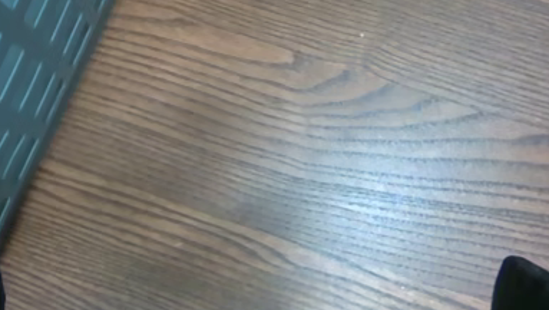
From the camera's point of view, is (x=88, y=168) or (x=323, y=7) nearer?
(x=88, y=168)

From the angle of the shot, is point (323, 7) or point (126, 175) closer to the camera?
point (126, 175)

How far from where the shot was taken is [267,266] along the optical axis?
30.4cm

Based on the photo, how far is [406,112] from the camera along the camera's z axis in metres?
0.320

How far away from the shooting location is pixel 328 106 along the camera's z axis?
12.49 inches

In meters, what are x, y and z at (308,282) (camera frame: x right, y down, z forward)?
(0.021, 0.080, 0.305)

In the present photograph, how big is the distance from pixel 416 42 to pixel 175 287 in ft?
0.757

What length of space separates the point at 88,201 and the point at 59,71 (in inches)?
3.67

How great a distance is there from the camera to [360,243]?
309 millimetres

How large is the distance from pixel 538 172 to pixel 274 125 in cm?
17.7

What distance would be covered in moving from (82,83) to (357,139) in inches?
7.52

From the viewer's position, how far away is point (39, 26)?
0.206 meters

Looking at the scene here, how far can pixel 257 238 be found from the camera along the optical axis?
1.002 ft

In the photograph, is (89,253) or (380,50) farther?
(380,50)

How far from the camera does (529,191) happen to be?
31.9 cm

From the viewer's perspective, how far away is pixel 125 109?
1.014 feet

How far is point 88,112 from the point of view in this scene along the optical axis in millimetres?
307

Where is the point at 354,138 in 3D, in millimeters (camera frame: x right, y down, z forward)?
(53, -12, 316)

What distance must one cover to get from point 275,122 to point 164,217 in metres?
0.096

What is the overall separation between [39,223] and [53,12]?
14.9 cm

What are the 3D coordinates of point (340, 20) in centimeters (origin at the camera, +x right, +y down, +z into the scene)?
(4.6, -9.4, 32.4)
